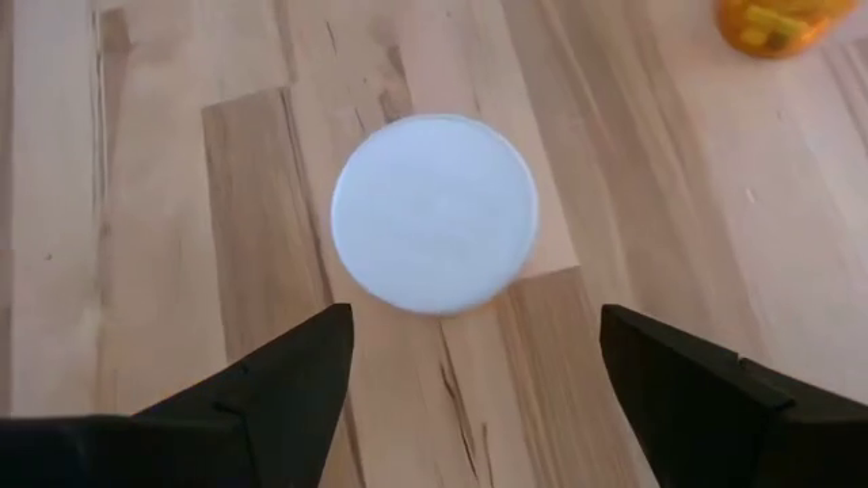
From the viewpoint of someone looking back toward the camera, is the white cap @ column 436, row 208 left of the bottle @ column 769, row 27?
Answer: no
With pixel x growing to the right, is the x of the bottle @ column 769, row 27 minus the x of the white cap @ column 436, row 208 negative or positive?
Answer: positive
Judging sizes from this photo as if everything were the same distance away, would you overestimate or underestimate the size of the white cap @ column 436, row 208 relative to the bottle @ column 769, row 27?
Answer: overestimate
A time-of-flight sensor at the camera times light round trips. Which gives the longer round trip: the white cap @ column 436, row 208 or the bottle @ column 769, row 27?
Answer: the bottle
